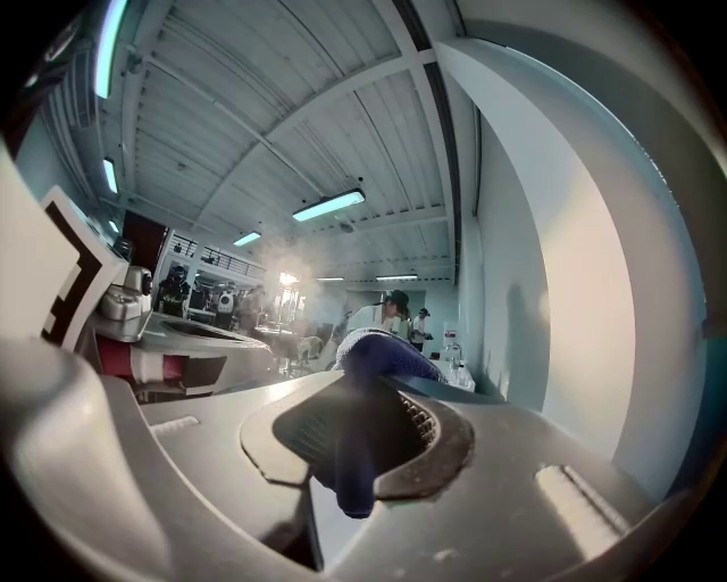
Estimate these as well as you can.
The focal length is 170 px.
**Question:** Let me know the depth of pixel (252, 142). No need to be exact.
**Answer:** approx. 1.4 metres

**Question:** distance camera pixel (403, 160)
No need to be exact.
**Answer:** approx. 1.7 metres

**Question:** Is pixel (457, 329) at less than 2 metres from the camera? Answer yes or no.
**Answer:** no

**Question:** At what distance from the camera does pixel (468, 174) appear? No need to be exact.
**Answer:** approx. 1.4 metres

**Question:** pixel (470, 208) or pixel (507, 285) nearer to camera
**Answer:** pixel (507, 285)

